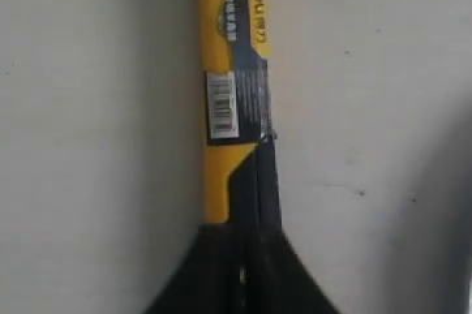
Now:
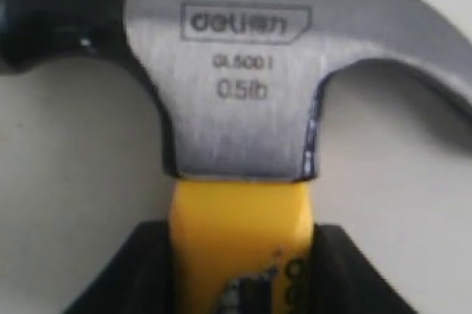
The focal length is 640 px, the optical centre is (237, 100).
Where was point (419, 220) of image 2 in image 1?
[301, 20]
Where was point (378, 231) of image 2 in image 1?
[281, 25]
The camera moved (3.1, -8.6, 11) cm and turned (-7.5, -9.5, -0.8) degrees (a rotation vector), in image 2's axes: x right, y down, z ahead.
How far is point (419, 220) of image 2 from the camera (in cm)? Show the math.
In image 1: (301, 20)
Lens distortion: small
With the camera's turn undone = (301, 20) rotated by (7.5, 9.5, 0.8) degrees = (416, -69)
Shift in y = -69 − 220 = -289 px
Pixels from centre = -69 − 100 = -169 px
Depth = (focal length × move down − pixels from centre × move ahead) / shift = (640 × (-8.6) − (-169) × 11) / (-289) = (-5504 − (-1859)) / (-289) = -3645 / (-289) = 12.6 cm
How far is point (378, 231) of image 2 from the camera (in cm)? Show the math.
In image 1: (281, 25)
Lens distortion: small
With the camera's turn undone = (281, 25) rotated by (7.5, 9.5, 0.8) degrees = (394, -64)
Shift in y = -64 − 231 = -295 px
Pixels from centre = -64 − 100 = -164 px
Depth = (focal length × move down − pixels from centre × move ahead) / shift = (640 × (-8.6) − (-164) × 11) / (-295) = (-5504 − (-1804)) / (-295) = -3700 / (-295) = 12.5 cm
